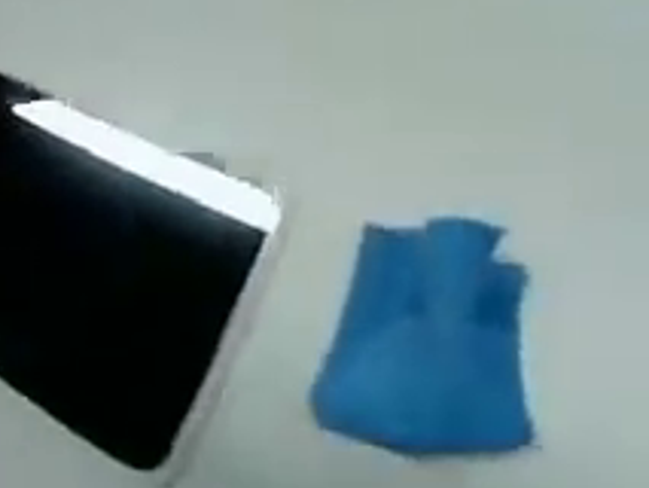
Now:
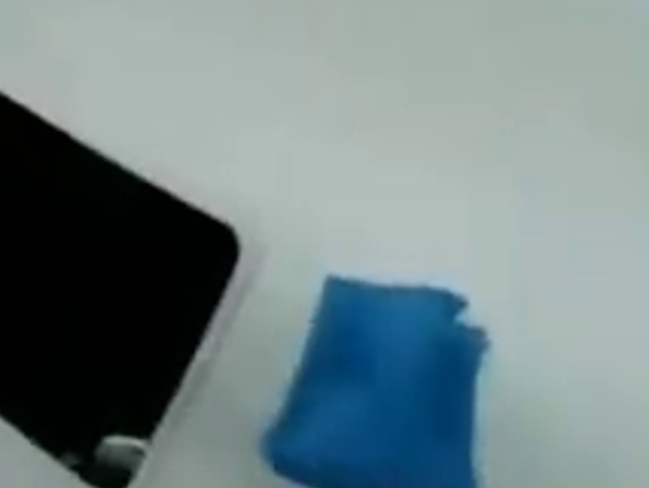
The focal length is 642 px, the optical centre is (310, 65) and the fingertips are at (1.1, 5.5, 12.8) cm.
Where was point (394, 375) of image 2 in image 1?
[437, 313]
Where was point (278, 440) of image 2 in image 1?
[322, 389]
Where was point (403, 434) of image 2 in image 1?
[449, 372]
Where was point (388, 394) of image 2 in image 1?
[431, 333]
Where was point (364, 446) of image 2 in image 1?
[409, 387]
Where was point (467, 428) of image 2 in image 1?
[514, 361]
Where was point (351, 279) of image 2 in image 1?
[388, 226]
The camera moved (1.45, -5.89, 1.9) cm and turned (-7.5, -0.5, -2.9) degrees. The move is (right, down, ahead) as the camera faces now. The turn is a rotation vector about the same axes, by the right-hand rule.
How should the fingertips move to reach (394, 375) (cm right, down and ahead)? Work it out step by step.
Match in image 1: (437, 313)
Lens distortion: too large to triangulate
Estimated depth ~ 24.3 cm
Right of the camera ~ 3.5 cm
Down from the camera ~ 12.9 cm
From the fingertips = (right, down, depth) - fingertips = (3.5, 12.9, 24.3) - (1.1, 5.5, 12.8) = (2.4, 7.4, 11.5) cm
Between the fingers? no
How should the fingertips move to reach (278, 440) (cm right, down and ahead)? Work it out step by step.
Match in image 1: (322, 389)
Lens distortion: too large to triangulate
Estimated depth ~ 24.7 cm
Right of the camera ~ -1.4 cm
Down from the camera ~ 16.5 cm
From the fingertips = (right, down, depth) - fingertips = (-1.4, 16.5, 24.7) - (1.1, 5.5, 12.8) = (-2.5, 11.0, 11.9) cm
Between the fingers? no
